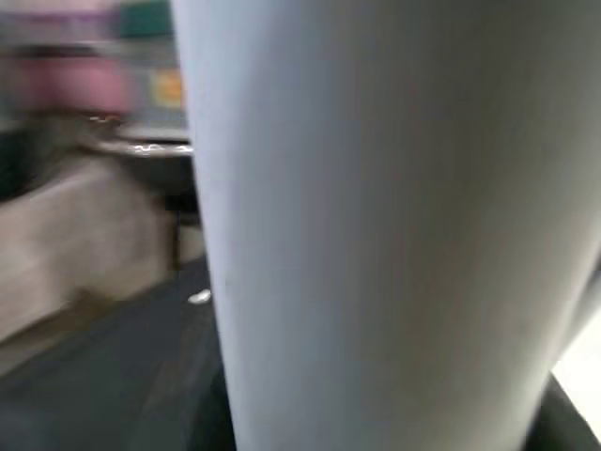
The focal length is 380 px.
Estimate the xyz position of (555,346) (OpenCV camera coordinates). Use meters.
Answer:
(0.042, 0.021, 0.062)

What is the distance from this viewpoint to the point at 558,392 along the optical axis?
67mm

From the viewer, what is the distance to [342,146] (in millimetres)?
45

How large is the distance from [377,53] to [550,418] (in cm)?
6.8

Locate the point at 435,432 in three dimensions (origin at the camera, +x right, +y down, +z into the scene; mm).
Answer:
(21, 34, 61)

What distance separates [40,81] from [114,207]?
11.47 inches

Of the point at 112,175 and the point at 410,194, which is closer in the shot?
the point at 410,194

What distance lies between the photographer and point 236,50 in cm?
4.5

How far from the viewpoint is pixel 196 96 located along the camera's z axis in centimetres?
5.2

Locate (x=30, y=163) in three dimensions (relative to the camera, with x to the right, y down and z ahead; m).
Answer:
(-0.489, -0.104, 0.681)

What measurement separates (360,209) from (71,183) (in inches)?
30.65

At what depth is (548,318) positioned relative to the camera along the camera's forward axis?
0.057 m

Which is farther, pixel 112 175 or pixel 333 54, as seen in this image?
pixel 112 175

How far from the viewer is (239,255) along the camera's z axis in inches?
2.18

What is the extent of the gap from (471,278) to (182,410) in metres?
0.049

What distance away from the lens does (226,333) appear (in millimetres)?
63

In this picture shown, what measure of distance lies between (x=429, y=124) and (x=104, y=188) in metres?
0.803

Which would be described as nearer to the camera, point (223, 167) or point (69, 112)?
point (223, 167)

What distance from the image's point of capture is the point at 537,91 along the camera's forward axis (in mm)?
41

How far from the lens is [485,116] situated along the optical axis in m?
0.042

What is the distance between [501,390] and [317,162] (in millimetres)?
48
